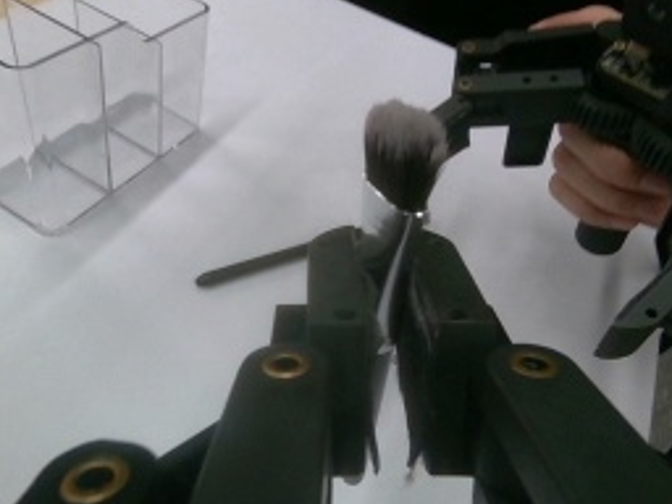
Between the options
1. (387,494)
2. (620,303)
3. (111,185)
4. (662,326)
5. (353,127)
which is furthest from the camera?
(353,127)

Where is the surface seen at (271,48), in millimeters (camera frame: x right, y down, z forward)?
(-52, -164, 455)

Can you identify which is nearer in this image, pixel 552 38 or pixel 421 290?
pixel 421 290

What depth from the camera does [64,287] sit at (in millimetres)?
273

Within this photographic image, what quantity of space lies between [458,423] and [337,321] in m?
0.02

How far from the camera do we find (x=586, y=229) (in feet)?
0.90

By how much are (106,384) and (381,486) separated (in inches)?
5.03

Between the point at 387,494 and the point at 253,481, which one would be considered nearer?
the point at 253,481

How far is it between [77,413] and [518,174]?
326 millimetres

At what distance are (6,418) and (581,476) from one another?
0.787 feet

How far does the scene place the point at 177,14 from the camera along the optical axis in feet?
1.04

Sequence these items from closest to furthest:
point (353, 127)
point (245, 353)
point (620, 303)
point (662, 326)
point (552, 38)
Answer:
point (662, 326) < point (552, 38) < point (245, 353) < point (620, 303) < point (353, 127)

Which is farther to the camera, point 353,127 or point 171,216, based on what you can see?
point 353,127

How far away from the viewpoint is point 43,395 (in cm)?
23.8

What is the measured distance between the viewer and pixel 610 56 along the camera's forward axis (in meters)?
0.21

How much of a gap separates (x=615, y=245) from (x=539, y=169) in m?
0.17

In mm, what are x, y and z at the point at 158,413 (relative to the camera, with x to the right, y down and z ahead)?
(-76, 69, 245)

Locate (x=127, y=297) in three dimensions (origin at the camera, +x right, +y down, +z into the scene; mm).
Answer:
(-102, 22, 277)

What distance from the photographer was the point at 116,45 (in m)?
0.26

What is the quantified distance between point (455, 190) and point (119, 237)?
0.718 ft

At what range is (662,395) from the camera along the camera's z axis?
3.912 ft

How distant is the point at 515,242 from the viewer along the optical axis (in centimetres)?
37.0

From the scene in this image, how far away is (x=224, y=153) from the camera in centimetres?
36.2
